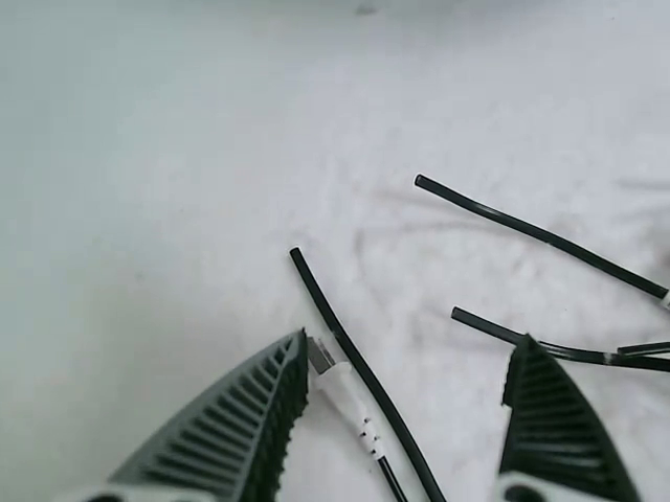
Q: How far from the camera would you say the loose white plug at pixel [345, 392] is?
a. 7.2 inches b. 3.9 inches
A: a
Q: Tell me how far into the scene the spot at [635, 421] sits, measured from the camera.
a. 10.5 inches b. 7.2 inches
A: b
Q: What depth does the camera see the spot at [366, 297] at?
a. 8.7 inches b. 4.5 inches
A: a
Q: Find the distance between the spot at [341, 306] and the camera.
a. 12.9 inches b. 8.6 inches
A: b
